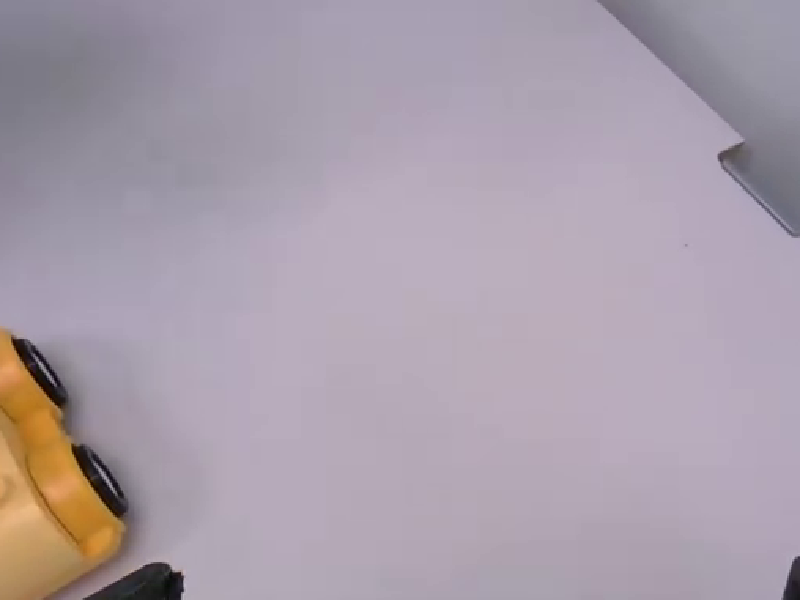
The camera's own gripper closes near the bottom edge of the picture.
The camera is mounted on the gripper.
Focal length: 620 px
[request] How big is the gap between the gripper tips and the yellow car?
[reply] 15.8 cm.
